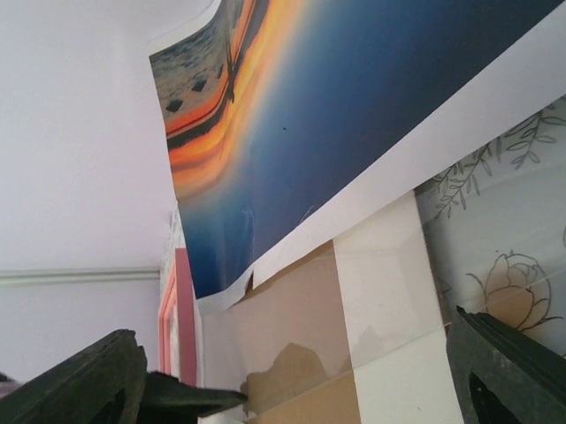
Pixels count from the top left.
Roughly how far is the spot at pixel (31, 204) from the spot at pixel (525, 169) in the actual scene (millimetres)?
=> About 788 millimetres, straight-line.
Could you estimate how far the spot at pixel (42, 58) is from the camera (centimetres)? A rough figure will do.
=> It's roughly 42 centimetres from the lens.
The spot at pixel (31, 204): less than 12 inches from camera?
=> no
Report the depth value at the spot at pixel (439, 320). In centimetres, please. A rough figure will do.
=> It's 10 centimetres away.
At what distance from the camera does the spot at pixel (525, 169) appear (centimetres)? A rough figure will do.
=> Somewhere near 8 centimetres.
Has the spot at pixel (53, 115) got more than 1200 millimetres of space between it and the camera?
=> no
